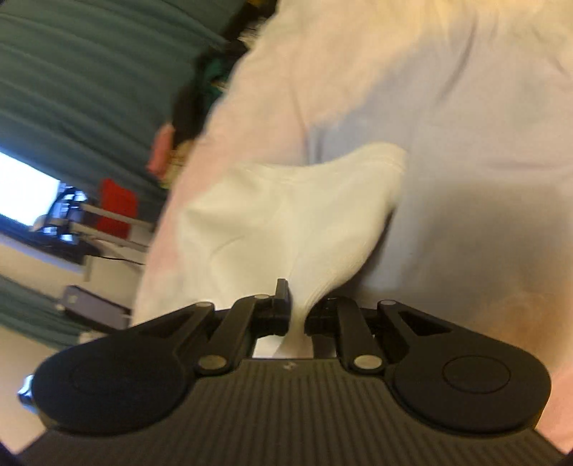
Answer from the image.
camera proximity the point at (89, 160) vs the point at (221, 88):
the point at (221, 88)
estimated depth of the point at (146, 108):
120.5 cm
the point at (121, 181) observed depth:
130.9 cm
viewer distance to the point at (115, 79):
103.2 cm
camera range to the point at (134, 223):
111.1 cm
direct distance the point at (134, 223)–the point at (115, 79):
81.0 cm
